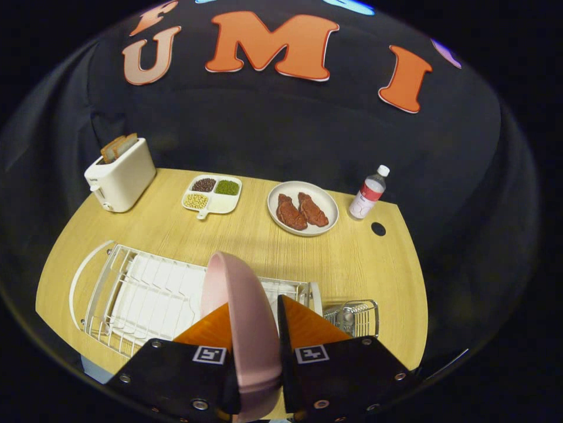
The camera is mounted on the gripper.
> Point to the small bottle, then give the depth in cm.
<369, 192>, 44 centimetres
> Give me the depth of the point at <402, 313>. (in cm) Roughly is fine.
32
> Estimate the true distance between the white plate located at <303, 209> and the point at <292, 154>. (in cm) Roughly is fine.
21
> In terms of depth, which comes first from the camera: the point at <240, 86> or the pink plate?
pink plate
> In this picture, how far from the camera is the point at <267, 252>, in cm? Roughly is fine.
40
